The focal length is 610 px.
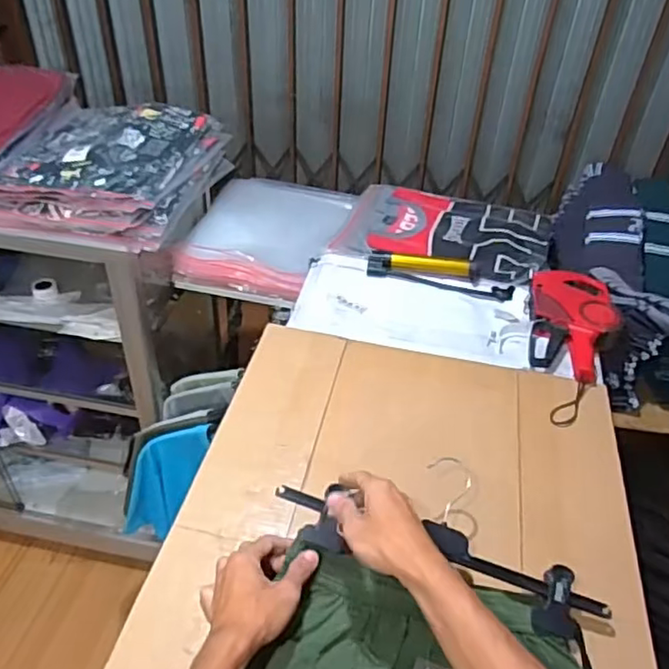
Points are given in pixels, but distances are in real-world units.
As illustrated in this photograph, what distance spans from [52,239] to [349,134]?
132.0cm

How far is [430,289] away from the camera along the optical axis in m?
1.033

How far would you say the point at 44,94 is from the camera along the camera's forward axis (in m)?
1.190

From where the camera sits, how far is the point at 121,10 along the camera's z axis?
80.17 inches

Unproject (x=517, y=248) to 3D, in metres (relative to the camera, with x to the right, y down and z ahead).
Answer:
(0.333, -0.156, 1.112)

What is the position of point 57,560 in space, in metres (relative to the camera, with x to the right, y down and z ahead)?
(-0.756, 0.617, 1.670)

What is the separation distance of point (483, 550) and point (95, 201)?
75.4cm

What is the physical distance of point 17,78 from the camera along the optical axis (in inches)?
46.54

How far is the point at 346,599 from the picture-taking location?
2.001 feet

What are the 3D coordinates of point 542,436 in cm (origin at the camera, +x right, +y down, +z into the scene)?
(26.9, 13.2, 79.1)

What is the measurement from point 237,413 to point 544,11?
1592 mm

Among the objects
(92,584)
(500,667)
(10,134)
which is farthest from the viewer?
(92,584)

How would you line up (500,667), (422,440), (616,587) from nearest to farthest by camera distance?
(500,667)
(616,587)
(422,440)

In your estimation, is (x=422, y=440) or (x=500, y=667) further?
(x=422, y=440)

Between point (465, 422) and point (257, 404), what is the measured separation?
27.3 centimetres

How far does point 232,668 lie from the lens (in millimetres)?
476

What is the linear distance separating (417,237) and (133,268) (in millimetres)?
510

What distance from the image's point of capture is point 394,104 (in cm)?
200.8

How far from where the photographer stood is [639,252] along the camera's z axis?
3.677 feet

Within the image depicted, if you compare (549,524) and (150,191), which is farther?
(150,191)

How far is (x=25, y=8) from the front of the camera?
81.86 inches

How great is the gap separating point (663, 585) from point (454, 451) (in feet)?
1.587
